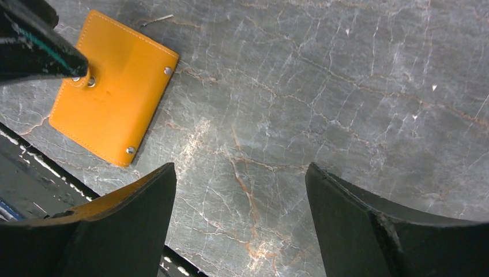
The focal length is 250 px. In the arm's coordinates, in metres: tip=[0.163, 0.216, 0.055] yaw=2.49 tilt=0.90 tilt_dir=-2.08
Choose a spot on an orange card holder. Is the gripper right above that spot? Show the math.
Orange card holder: pixel (106, 103)
Where the gripper would land: (252, 160)
Gap right in the picture ~ -0.117 m
Gap up in the picture ~ 0.046 m
Picture right, in the arm's axes = (cos(yaw), sin(yaw)) = (cos(2.49), sin(2.49)) = (-0.795, 0.606)
Picture up, in the arm's axes = (-sin(yaw), cos(yaw)) = (-0.606, -0.795)
Move = gap right * picture right + gap up * picture up = -0.117 * (-0.795, 0.606) + 0.046 * (-0.606, -0.795) = (0.065, -0.107) m
New position = tip + move = (0.163, 0.216) + (0.065, -0.107) = (0.228, 0.109) m
Distance to move = sqrt(0.065**2 + (-0.107)**2) = 0.125 m
Lined up (within 0.02 m)? 0.125 >= 0.02, so no
